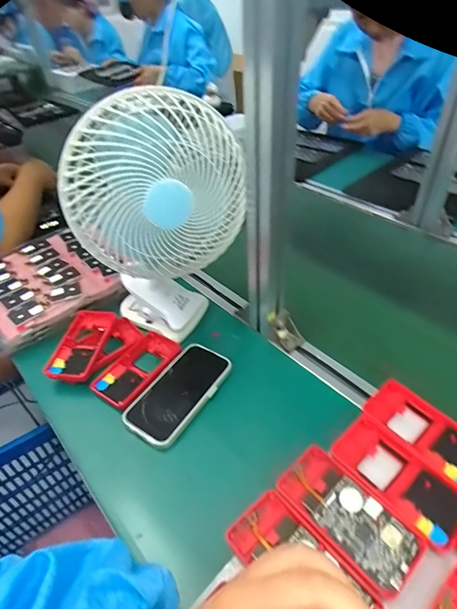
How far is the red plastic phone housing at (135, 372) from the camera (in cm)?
53.5
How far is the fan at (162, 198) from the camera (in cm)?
49.7
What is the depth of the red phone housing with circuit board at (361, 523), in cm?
33.8
